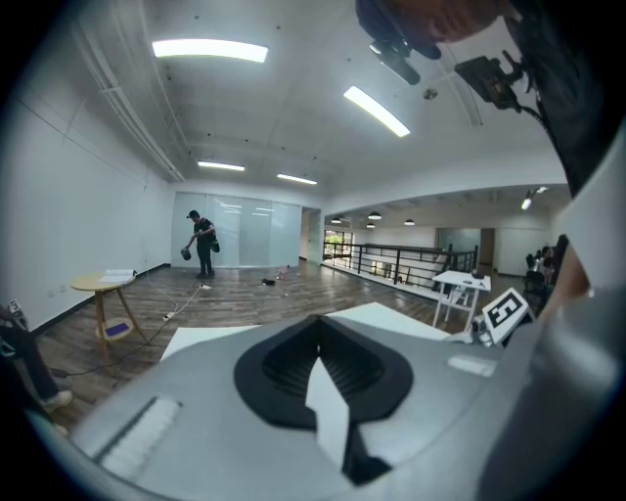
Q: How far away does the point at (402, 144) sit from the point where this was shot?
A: Approx. 2.764 metres
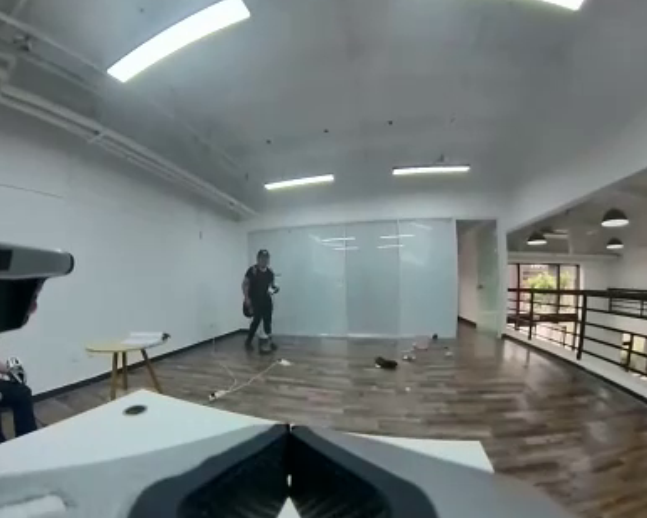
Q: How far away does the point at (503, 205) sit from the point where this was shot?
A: Approx. 4.389 metres
